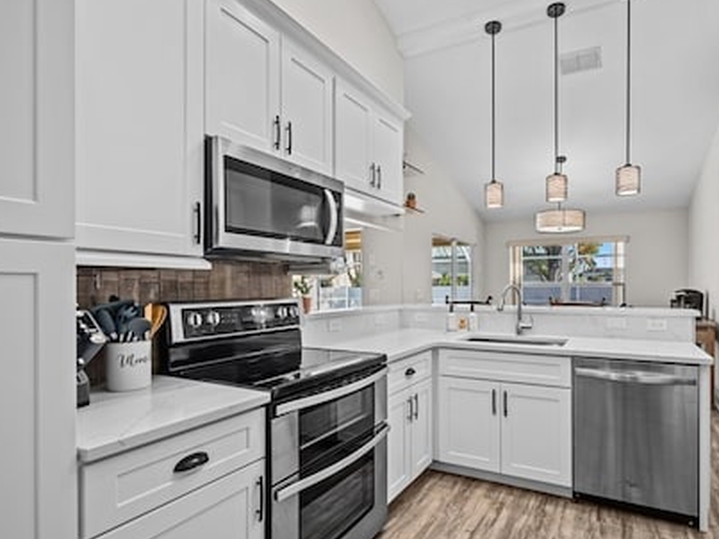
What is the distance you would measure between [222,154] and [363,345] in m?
1.40

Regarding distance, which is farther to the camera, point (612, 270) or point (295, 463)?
point (612, 270)

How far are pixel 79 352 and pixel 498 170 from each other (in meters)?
5.66

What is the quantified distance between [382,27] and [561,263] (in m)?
5.69

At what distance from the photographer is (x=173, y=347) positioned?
190 centimetres

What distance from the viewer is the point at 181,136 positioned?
5.63ft

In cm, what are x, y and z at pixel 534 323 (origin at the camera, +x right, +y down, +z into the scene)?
(129, 40, 301)

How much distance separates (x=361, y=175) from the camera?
2.67 meters

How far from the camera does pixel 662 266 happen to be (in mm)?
6663

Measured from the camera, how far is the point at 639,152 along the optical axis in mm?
5120

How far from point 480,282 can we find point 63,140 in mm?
7629

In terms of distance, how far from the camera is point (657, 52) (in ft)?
11.6

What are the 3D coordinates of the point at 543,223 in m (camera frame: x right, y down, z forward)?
(1.97, -0.48, 4.40)

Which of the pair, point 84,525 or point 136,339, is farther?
point 136,339

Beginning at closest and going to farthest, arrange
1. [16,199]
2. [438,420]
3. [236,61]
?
[16,199]
[236,61]
[438,420]

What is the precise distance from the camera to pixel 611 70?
12.7ft

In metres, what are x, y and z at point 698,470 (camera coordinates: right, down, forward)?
(1.73, 1.02, 1.94)

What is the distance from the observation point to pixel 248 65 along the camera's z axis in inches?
77.9

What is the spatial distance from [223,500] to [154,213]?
96cm

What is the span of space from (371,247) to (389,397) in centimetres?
181

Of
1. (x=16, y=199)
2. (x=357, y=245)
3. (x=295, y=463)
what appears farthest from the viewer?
(x=357, y=245)

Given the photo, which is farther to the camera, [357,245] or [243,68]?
[357,245]

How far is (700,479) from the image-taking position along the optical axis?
1.93 meters
